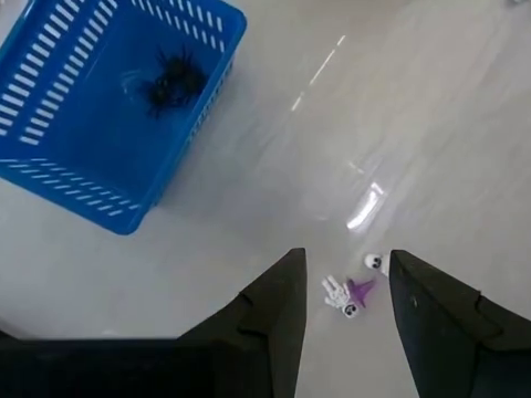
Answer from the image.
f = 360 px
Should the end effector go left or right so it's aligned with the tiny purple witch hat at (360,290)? Right
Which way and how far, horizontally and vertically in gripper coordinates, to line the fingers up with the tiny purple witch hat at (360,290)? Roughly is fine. 2 centimetres right and 10 centimetres down
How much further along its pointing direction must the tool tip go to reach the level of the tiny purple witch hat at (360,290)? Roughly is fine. 14 centimetres
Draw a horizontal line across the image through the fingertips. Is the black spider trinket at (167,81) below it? No
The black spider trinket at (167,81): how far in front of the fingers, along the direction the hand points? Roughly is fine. 18 centimetres
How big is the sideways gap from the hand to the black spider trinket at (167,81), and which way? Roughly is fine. 12 centimetres left
